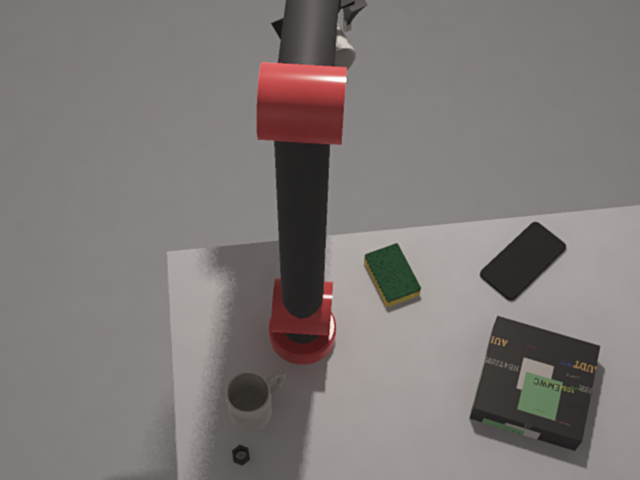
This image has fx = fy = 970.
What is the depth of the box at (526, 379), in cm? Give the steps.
Physical size ≈ 17.1 cm
Edges: (482, 367), (589, 398)
Size in pixels = √((589 - 482)² + (398 - 367)²) = 111 px
Distance = focal length · physical size / size in pixels = 970 · 17.1 / 111 = 149.4 cm
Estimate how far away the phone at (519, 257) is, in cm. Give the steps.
Physical size ≈ 7.3 cm
Edges: (508, 245), (537, 275)
Size in pixels = √((537 - 508)² + (275 - 245)²) = 42 px
Distance = focal length · physical size / size in pixels = 970 · 7.3 / 42 = 168.6 cm
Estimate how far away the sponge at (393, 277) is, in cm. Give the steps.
Physical size ≈ 10.0 cm
Edges: (379, 249), (405, 300)
Size in pixels = √((405 - 379)² + (300 - 249)²) = 57 px
Distance = focal length · physical size / size in pixels = 970 · 10.0 / 57 = 170.2 cm
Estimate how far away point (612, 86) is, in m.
2.82
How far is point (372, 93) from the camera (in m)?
2.79
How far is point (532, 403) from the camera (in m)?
1.50
